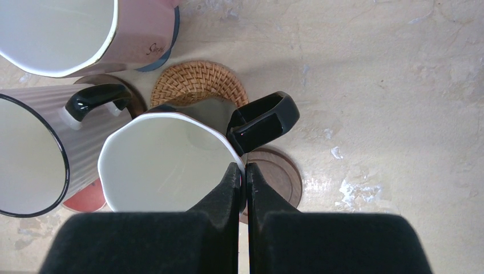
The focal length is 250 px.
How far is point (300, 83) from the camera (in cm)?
23.0
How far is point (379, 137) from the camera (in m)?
0.24
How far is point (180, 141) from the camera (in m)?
0.19
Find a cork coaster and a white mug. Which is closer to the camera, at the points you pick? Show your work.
Cork coaster: pixel (192, 81), depth ~ 23.4 cm
White mug: pixel (69, 38), depth ~ 15.5 cm
Comparison: 15.5 < 23.4
Closer: white mug
